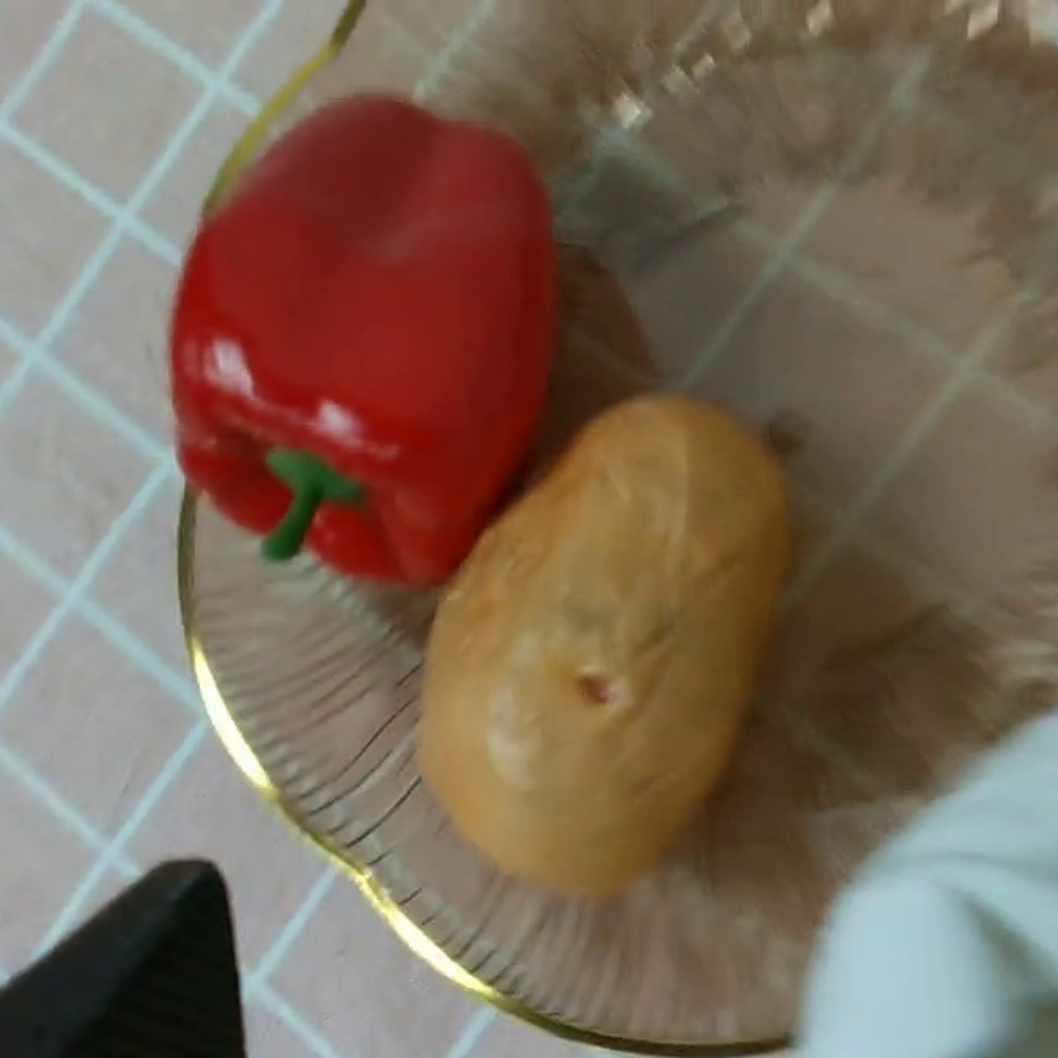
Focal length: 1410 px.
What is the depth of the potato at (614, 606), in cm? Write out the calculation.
Actual size ≈ 9.8 cm
Opposite edges: (511, 873), (694, 401)
Apparent size = √((694 − 511)² + (873 − 401)²) = 506 px
Depth = focal length × actual size / apparent size = 1410 × 9.8 / 506 = 27.3 cm
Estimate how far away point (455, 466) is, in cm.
27.1
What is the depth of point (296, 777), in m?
0.32
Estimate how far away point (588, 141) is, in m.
0.33
